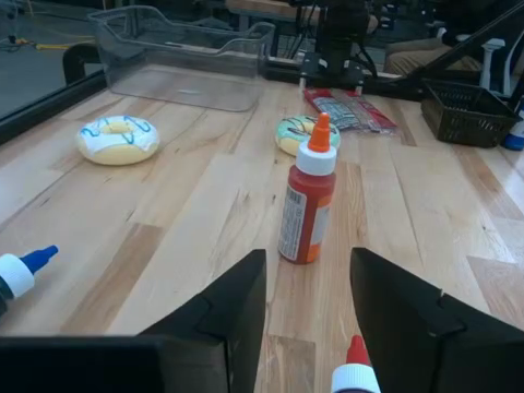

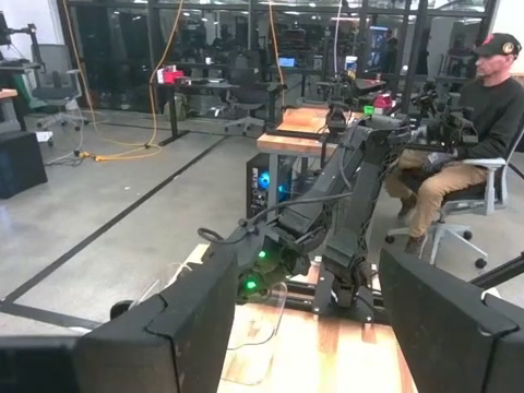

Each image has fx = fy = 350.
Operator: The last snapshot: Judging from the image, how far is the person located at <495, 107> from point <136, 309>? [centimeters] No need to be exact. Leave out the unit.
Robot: 209
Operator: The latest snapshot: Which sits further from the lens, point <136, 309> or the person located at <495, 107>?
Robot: person located at <495, 107>
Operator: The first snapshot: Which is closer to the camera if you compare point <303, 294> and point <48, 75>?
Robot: point <303, 294>
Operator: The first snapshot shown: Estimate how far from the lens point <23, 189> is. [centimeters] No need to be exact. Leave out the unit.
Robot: 34
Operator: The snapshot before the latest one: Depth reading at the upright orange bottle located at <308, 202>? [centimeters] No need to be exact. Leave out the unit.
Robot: 25
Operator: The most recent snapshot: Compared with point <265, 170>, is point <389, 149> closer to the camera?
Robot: Yes
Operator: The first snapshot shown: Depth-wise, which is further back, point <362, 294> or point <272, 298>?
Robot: point <272, 298>
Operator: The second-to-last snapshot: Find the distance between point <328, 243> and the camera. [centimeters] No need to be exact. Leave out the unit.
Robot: 31
